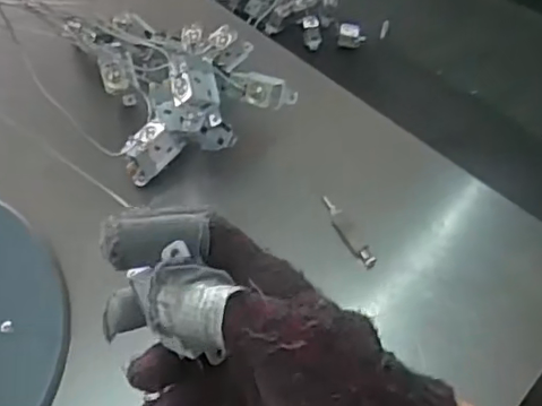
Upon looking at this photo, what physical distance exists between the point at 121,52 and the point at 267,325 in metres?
0.449

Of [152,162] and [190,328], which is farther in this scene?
[152,162]

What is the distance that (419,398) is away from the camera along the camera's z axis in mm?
274

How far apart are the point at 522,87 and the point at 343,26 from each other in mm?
312

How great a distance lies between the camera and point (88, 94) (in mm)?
693

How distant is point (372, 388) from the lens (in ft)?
0.867

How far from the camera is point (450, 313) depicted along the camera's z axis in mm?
594

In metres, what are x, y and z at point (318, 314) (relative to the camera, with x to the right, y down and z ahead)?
(0.020, 0.047, 0.277)

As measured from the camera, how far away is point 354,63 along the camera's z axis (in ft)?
3.643

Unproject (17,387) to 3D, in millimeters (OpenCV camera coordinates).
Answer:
(-195, 142, 502)

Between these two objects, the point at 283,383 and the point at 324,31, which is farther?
the point at 324,31

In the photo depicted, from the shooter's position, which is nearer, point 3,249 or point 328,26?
point 3,249

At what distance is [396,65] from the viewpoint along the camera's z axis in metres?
1.108

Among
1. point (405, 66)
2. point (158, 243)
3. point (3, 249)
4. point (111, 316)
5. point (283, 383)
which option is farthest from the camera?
point (405, 66)

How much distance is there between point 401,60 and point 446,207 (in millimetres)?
532

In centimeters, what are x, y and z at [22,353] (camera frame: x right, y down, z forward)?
(-19.8, 11.9, 51.8)

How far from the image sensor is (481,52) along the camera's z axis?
1.105 meters

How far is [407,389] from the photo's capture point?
0.271 m

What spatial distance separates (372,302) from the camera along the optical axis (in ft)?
2.087

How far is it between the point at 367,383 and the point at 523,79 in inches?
36.90

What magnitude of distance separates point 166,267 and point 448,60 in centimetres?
92.5

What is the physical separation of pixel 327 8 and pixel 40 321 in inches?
31.22

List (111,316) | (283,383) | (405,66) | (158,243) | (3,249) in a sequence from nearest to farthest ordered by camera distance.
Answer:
(283,383) → (158,243) → (111,316) → (3,249) → (405,66)
